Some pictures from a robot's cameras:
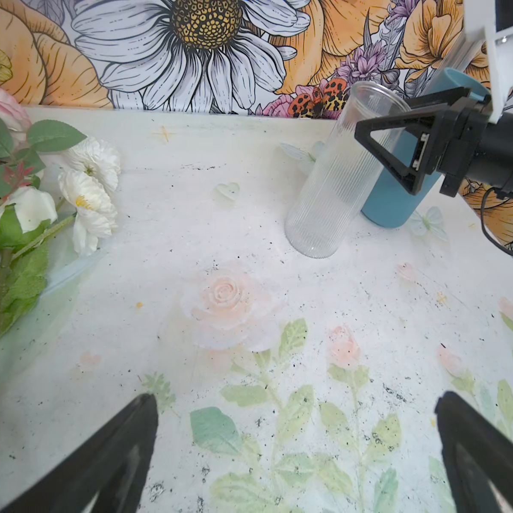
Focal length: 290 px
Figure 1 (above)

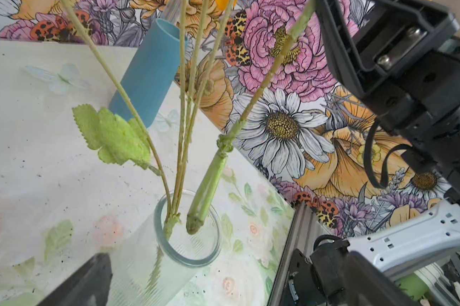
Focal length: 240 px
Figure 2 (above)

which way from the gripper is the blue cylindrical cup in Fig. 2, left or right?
Left.
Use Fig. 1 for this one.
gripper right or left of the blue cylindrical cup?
Left.
